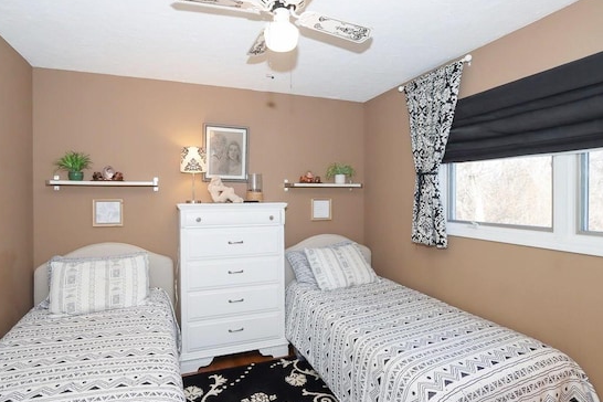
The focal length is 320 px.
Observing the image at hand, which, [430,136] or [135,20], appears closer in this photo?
[135,20]

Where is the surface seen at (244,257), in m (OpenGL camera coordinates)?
(-0.48, -0.48, -2.71)

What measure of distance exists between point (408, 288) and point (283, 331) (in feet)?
3.80

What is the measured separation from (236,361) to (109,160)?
2034mm

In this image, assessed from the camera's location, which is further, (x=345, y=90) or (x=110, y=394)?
(x=345, y=90)

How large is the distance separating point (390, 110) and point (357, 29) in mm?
1865

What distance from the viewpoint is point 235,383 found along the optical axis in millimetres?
2411

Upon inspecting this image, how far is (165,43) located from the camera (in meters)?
2.15

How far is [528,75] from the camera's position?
2.01 meters

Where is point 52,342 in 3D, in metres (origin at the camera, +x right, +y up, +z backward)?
(-1.39, -0.79, -1.76)

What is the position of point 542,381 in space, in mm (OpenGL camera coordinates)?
(1179, -884, -1655)

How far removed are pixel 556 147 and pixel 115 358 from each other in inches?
104

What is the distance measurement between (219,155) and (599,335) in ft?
9.42

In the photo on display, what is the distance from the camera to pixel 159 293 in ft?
8.49

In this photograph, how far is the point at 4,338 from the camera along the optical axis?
1.81 m

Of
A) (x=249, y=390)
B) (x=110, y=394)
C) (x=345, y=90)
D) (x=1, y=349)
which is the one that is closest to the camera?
(x=110, y=394)

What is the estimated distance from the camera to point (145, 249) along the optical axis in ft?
9.20

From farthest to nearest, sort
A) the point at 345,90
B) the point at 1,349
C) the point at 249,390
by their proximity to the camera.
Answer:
the point at 345,90 → the point at 249,390 → the point at 1,349

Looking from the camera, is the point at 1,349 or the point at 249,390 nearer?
the point at 1,349

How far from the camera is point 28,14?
177 cm

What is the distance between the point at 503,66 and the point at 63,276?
3324 millimetres

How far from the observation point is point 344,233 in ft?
11.7

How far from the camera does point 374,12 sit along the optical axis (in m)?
1.84
